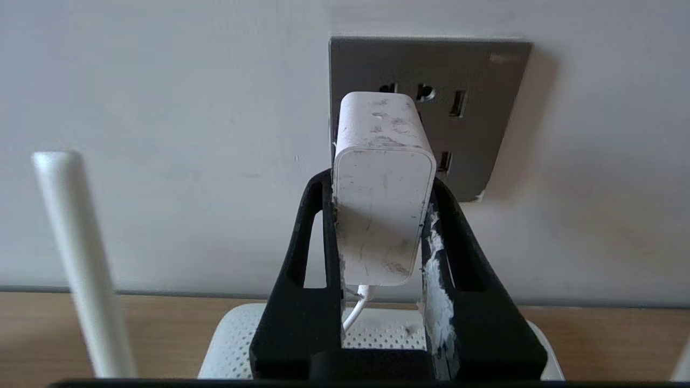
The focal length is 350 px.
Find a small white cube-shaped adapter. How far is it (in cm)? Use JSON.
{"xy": [382, 188], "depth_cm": 11.0}
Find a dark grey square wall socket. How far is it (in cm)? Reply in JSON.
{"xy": [463, 96], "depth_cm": 17.7}
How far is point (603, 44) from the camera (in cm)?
17.6
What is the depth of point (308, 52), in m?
0.175
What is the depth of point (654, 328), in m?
0.246
